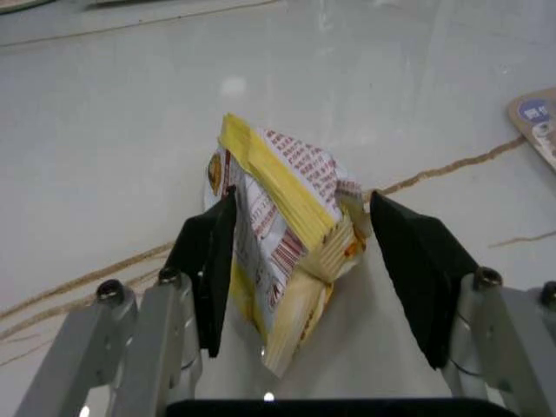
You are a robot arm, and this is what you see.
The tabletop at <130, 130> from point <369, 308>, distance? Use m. Looks like 0.186 m.
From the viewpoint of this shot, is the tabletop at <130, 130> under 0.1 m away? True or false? false
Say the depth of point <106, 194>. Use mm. That's 168 mm.
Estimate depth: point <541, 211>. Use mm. Maybe 134 mm.
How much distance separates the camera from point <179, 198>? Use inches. Approximately 6.3 in.
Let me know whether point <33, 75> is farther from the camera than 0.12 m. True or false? true
